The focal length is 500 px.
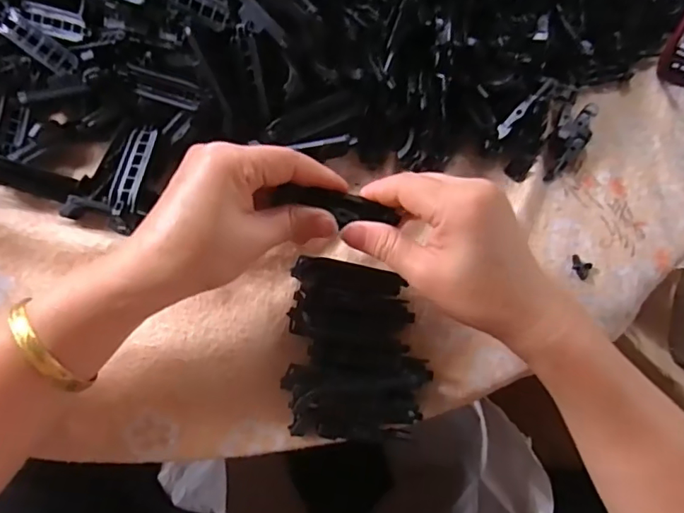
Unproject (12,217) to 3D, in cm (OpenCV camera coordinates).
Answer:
(-21.6, -2.6, 32.8)

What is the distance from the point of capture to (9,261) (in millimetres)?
321

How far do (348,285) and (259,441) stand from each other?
10.9 centimetres

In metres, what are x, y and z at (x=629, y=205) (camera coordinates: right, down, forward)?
(0.213, -0.037, 0.370)

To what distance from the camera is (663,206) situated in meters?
0.369

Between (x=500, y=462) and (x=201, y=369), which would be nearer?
(x=201, y=369)

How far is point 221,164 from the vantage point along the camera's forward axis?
0.244 meters

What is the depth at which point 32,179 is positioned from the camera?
0.328 meters

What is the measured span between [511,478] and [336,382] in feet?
1.037

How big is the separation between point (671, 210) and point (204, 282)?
33.5 centimetres

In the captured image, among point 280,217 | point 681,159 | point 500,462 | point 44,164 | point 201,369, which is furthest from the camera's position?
point 500,462

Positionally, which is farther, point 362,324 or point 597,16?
point 597,16

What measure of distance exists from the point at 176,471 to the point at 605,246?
1.468 ft

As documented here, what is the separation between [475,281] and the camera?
25.2cm

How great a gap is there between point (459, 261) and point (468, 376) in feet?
0.323

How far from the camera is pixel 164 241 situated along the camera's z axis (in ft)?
0.776

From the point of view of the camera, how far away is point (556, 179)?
377 mm

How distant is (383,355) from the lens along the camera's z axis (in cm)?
30.5

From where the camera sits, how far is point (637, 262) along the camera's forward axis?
0.352 metres

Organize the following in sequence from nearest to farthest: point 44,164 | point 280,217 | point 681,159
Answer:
point 280,217
point 44,164
point 681,159

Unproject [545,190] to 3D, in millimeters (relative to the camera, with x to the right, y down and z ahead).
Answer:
(150, -49, 370)

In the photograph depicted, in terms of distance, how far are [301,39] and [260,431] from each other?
246 mm

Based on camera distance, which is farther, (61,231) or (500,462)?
(500,462)
